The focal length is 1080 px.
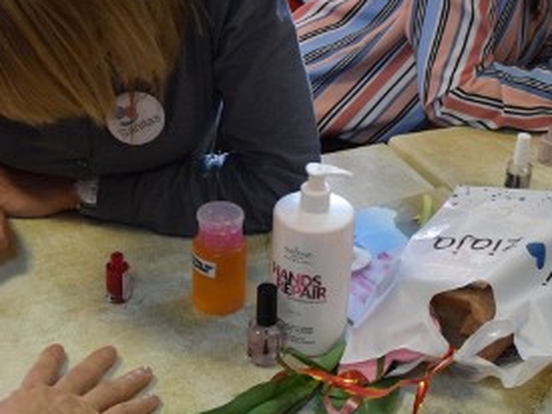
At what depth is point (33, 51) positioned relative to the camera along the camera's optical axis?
1.01 meters

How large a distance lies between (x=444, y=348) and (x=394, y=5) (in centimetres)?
74

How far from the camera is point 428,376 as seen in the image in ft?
3.39

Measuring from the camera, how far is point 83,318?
1.14 metres

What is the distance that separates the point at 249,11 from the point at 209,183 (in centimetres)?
21

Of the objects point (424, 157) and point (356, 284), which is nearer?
point (356, 284)

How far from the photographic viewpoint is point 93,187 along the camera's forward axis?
1.28 m

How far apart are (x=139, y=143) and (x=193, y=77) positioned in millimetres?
100

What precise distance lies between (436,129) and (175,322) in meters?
0.59

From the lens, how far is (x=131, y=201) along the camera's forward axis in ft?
4.15

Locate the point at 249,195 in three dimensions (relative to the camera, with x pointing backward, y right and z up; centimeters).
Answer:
(-126, -3, 1)

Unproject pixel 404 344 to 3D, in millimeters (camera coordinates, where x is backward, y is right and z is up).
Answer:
(-1054, 125, -132)

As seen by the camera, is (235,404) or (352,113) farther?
(352,113)

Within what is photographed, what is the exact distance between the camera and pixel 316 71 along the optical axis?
167 centimetres

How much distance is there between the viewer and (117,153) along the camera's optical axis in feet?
4.18

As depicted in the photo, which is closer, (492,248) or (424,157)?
(492,248)

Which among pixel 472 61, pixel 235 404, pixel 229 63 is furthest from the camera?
pixel 472 61

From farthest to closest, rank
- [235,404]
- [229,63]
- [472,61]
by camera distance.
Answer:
1. [472,61]
2. [229,63]
3. [235,404]

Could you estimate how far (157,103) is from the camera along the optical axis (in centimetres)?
125

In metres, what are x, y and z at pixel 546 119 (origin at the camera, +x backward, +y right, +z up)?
(-1.50, 0.38, 0.12)

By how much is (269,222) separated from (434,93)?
381mm

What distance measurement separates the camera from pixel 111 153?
1273 millimetres

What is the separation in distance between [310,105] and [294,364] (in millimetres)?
357
